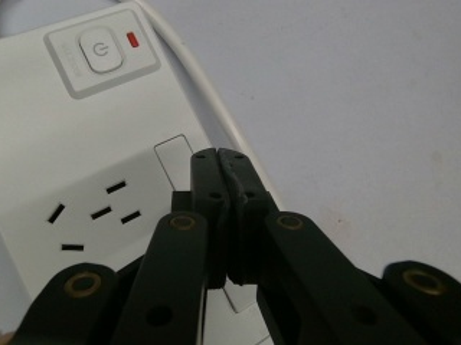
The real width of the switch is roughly 0.5 inches.
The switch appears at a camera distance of 4.8 inches.
